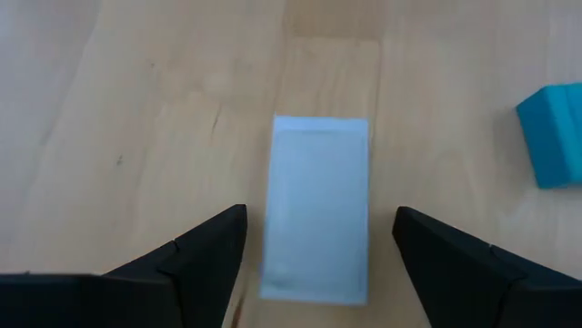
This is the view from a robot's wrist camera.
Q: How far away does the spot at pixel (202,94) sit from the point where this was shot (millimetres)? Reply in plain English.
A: 115 mm or so.
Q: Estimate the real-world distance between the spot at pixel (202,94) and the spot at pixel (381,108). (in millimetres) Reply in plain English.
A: Looks like 69 mm.
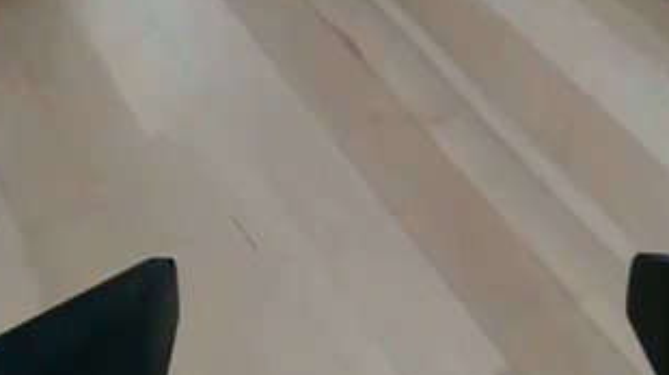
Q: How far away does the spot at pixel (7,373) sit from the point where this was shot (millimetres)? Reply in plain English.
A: 69 mm or so.
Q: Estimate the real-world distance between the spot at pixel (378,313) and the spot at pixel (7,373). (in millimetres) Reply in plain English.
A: Looks like 308 mm.
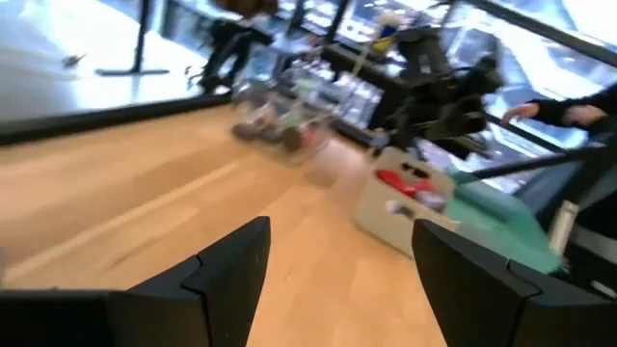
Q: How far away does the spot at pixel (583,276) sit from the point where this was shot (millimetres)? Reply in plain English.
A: 698 mm or so.
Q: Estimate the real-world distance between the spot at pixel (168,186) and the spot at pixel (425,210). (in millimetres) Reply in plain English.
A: Looks like 329 mm.
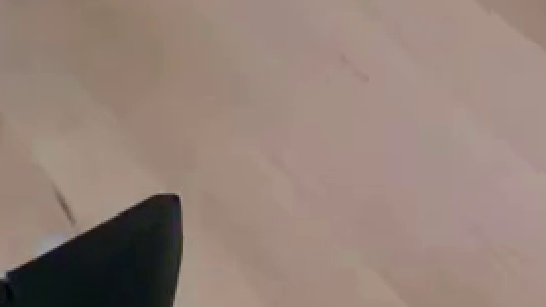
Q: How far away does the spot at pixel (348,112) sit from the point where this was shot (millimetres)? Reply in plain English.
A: 345 mm or so.
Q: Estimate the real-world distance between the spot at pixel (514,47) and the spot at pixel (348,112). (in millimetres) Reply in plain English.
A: Looks like 93 mm.
